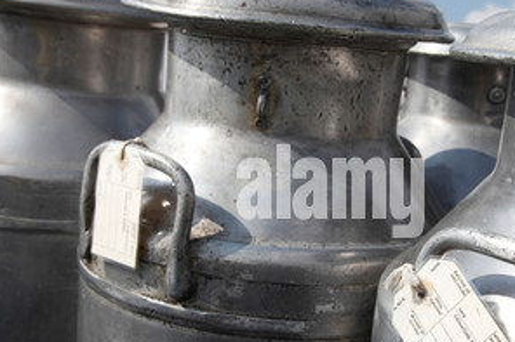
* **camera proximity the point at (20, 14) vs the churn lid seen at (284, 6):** the churn lid seen at (284, 6)
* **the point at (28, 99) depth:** 116 cm
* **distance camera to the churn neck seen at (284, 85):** 95 cm
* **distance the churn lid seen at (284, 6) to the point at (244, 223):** 17 cm
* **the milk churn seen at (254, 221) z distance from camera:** 92 cm
